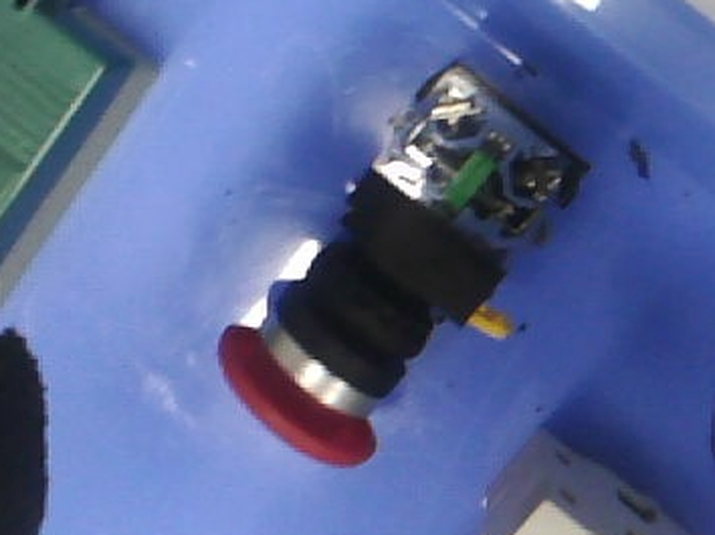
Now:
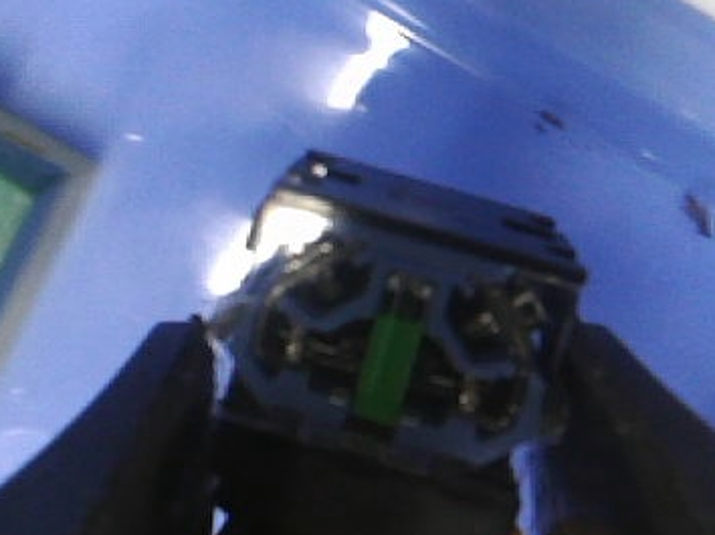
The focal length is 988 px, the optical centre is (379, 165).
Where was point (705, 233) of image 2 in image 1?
[644, 175]
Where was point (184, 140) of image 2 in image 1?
[231, 59]
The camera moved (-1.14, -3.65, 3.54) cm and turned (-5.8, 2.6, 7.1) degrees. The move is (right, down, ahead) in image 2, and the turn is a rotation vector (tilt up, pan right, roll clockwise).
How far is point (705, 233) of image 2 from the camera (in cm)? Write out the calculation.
Same point in image 1: (644, 175)
Lens distortion: small
With the camera's turn undone = (644, 175) rotated by (5.8, -2.6, -7.1) degrees = (591, 45)
Disparity in y = 45 − 233 = -188 px
Pixels from centre = 45 − 165 = -120 px
Depth = (focal length × move down − pixels from centre × move ahead) / disparity = (988 × (-3.65) − (-120) × 3.54) / (-188) = (-3606.2 − (-424.8)) / (-188) = -3181.4 / (-188) = 16.9 cm
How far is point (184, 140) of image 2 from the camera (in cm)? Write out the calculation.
Same point in image 1: (231, 59)
Lens distortion: small
With the camera's turn undone = (231, 59) rotated by (5.8, -2.6, -7.1) degrees = (164, -22)
Disparity in y = -22 − 140 = -162 px
Pixels from centre = -22 − 165 = -187 px
Depth = (focal length × move down − pixels from centre × move ahead) / disparity = (988 × (-3.65) − (-187) × 3.54) / (-162) = (-3606.2 − (-661.98)) / (-162) = -2944.22 / (-162) = 18.2 cm
